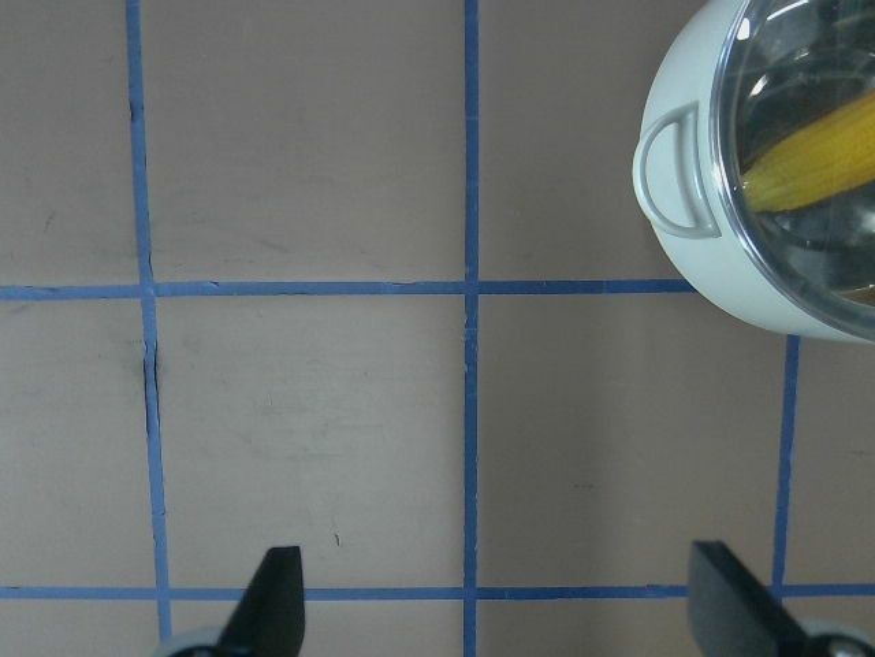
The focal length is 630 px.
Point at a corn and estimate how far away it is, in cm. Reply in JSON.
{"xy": [825, 160], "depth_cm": 36.9}
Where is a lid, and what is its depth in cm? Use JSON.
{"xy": [795, 96], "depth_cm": 40.9}
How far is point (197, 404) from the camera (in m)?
0.477
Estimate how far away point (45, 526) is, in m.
0.488
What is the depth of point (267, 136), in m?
0.455
